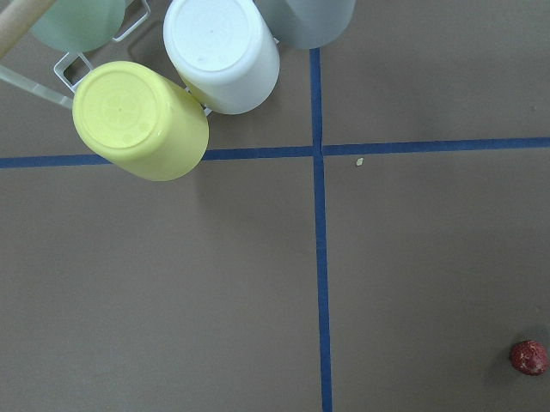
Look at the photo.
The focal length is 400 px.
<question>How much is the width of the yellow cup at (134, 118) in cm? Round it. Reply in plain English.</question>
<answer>The width of the yellow cup at (134, 118) is 6 cm.</answer>
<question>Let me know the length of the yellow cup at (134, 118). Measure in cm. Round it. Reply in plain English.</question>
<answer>The maximum extent of the yellow cup at (134, 118) is roughly 10 cm.</answer>
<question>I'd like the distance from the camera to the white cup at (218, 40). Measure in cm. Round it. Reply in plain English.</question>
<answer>Judging by eye, the white cup at (218, 40) is 23 cm from the camera.</answer>
